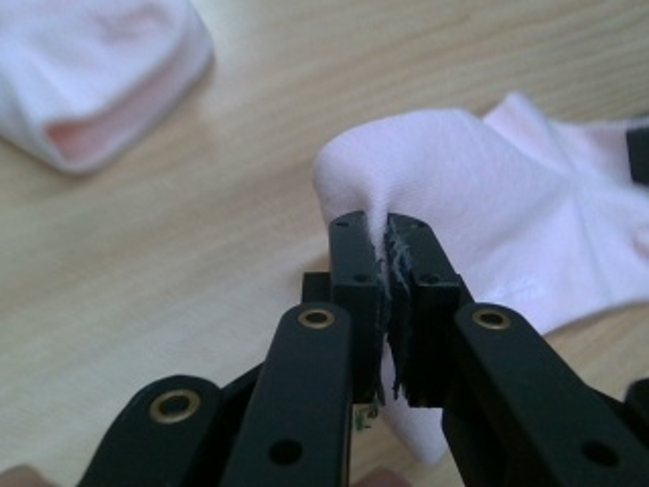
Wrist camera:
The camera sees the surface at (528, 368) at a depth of 6.0 centimeters.
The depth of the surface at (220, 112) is 17.4 centimeters.
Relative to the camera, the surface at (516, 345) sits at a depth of 6.5 centimeters.
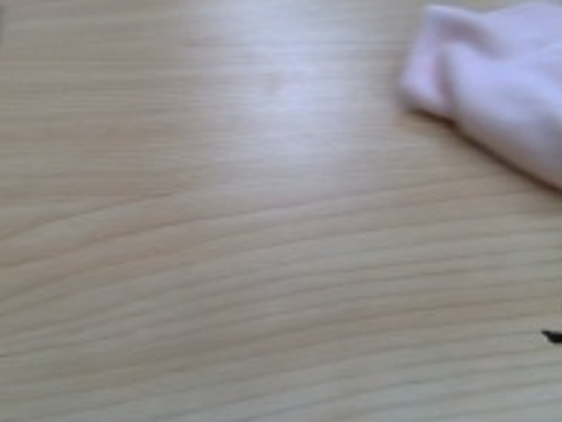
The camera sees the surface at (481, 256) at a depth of 19.9 centimeters.
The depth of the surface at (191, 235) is 19.4 centimeters.
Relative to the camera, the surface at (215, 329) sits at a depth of 17.2 centimeters.
